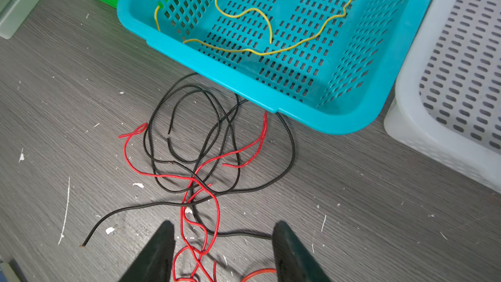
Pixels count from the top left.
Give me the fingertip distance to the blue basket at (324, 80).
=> 8.3 inches
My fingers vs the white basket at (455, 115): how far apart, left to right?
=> Right: 9.7 inches
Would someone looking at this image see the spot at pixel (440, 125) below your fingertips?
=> No
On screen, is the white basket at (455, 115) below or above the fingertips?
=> Above
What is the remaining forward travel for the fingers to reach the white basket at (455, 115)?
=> 5.2 inches
